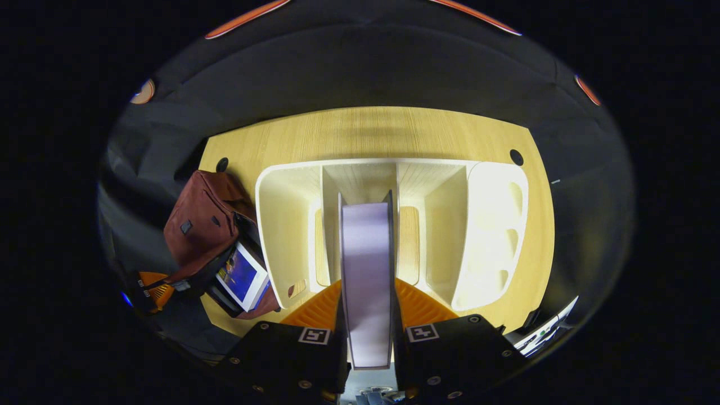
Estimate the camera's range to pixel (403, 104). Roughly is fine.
36 cm from the camera.
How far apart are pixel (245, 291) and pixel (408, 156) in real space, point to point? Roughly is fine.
roughly 48 cm
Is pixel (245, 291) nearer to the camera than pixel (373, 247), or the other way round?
Pixel (373, 247) is closer.
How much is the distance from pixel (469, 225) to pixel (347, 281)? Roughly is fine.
Roughly 15 cm in a straight line.
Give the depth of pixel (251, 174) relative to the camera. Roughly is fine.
39 cm, roughly.
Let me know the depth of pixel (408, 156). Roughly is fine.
I'd say 36 cm.
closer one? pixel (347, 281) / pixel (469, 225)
Pixel (347, 281), I think.
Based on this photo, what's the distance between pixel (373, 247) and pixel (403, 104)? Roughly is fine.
Looks like 40 cm.
